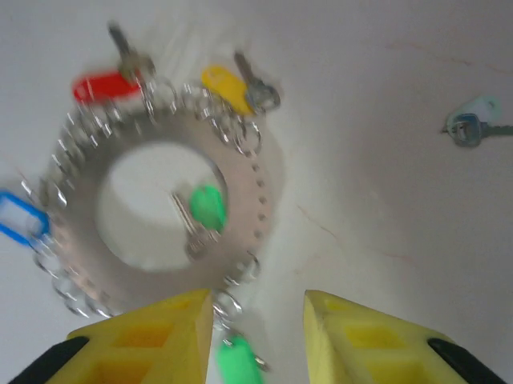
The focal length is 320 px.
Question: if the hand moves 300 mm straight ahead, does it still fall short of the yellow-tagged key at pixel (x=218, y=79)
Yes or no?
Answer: no

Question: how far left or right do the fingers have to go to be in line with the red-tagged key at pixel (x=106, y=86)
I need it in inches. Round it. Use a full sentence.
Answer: The left/right gap between the gripper fingers and the red-tagged key at pixel (x=106, y=86) measures 4 in left.

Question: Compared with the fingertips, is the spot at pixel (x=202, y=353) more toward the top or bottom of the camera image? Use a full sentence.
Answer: The spot at pixel (x=202, y=353) is nearer the bottom of the camera image than the fingertips.

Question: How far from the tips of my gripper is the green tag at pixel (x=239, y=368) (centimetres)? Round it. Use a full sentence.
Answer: The distance from the fingertips to the green tag at pixel (x=239, y=368) is 12 cm.

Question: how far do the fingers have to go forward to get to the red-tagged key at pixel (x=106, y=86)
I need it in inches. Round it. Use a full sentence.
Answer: The remaining forward travel before the fingers are even with the red-tagged key at pixel (x=106, y=86) is 6 in.

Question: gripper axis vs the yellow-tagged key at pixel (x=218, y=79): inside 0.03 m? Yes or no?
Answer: no

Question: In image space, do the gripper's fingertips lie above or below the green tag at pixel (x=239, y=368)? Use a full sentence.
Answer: The gripper's fingertips appear above the green tag at pixel (x=239, y=368) in the picture.

